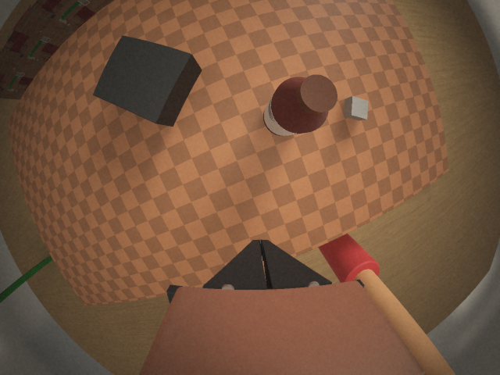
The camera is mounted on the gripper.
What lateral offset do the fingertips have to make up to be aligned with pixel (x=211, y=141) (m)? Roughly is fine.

Just about 0.06 meters to the left.

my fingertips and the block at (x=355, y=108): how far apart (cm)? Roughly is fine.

roughly 25 centimeters

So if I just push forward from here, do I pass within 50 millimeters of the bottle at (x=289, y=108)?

No.

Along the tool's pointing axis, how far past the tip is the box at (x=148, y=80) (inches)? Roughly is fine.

Estimated 4 inches.

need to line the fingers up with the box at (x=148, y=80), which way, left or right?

Hmm, left.

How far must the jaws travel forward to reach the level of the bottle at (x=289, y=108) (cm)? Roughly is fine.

4 centimeters more.

